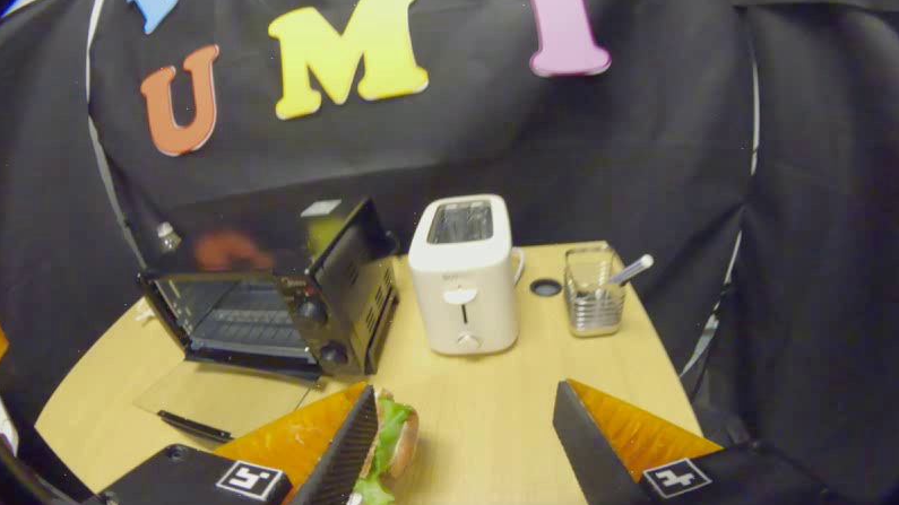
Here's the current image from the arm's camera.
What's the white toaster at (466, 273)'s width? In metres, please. 0.134 metres
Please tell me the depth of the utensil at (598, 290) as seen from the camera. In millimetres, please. 476 millimetres
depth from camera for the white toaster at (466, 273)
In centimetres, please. 42.6 centimetres
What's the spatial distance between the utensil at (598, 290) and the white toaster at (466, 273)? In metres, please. 0.197 metres
